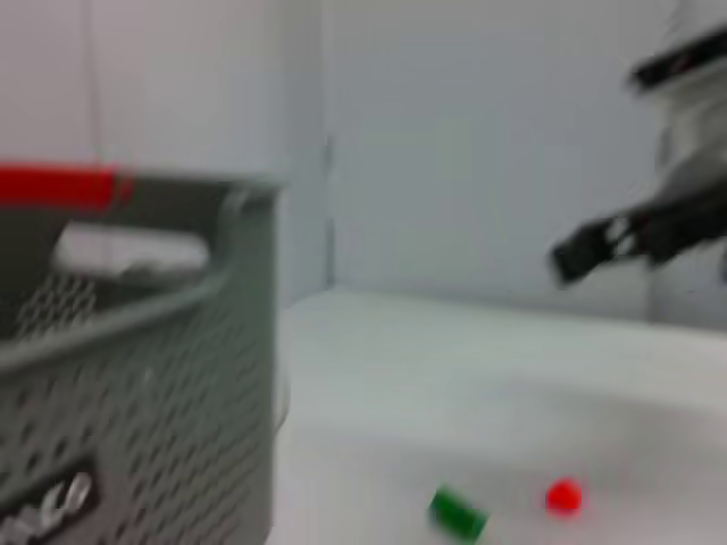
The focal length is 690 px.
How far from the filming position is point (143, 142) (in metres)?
0.602

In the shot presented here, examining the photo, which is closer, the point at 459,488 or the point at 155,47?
the point at 459,488

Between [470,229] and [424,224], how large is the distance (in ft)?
0.196

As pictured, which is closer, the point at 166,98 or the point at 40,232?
the point at 40,232

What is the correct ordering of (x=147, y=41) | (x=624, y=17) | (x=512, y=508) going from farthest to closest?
(x=624, y=17), (x=147, y=41), (x=512, y=508)

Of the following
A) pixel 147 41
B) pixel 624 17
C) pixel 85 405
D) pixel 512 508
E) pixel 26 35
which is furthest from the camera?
pixel 624 17

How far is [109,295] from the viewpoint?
16.39 inches

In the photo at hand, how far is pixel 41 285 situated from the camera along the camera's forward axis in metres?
0.431

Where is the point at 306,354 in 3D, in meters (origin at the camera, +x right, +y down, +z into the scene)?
(-0.048, 0.076, 0.668)

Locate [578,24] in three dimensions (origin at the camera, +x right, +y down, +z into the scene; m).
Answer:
(0.248, -0.282, 0.779)

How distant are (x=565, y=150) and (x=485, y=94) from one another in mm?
114

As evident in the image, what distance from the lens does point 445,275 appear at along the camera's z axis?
88.7 centimetres

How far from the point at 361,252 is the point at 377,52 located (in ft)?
0.832

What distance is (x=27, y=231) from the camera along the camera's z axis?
427mm

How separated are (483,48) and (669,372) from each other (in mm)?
424

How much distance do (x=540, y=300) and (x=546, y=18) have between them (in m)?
0.327

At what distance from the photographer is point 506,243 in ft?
2.795

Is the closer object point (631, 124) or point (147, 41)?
point (147, 41)

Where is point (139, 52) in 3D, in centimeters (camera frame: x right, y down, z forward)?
(-18.3, -19.0, 59.0)

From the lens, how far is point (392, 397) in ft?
1.855

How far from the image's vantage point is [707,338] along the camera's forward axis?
73.9cm

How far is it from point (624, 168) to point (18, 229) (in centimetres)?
63.3

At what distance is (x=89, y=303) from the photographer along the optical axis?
42.3 cm
